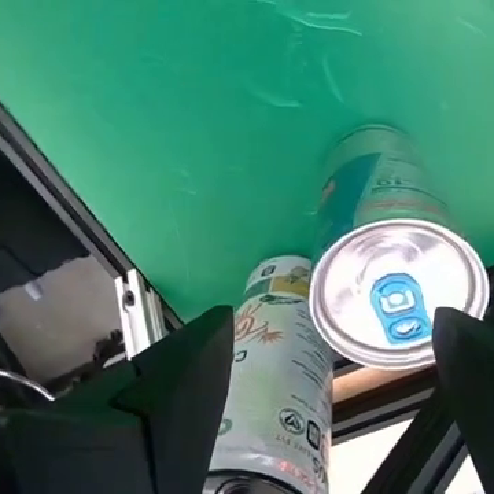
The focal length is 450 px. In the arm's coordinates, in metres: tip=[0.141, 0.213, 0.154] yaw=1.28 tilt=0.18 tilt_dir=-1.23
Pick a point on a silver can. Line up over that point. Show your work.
Silver can: pixel (398, 294)
Where the gripper would land: (343, 274)
Gap right in the picture ≈ 0.017 m
Gap up in the picture ≈ -0.004 m
Picture right, in the arm's axes = (cos(yaw), sin(yaw)) = (cos(1.28), sin(1.28)) = (0.287, 0.958)
Picture up, in the arm's axes = (-sin(yaw), cos(yaw)) = (-0.958, 0.287)
Move = gap right * picture right + gap up * picture up = 0.017 * (0.287, 0.958) + (-0.004) * (-0.958, 0.287) = (0.009, 0.015) m
Target = tip + move = (0.141, 0.213) + (0.009, 0.015) = (0.150, 0.228) m
Distance to move = sqrt(0.009^2 + 0.015^2) = 0.017 m
Lined up to begin with (within 0.02 m)? 0.017 < 0.02, so yes
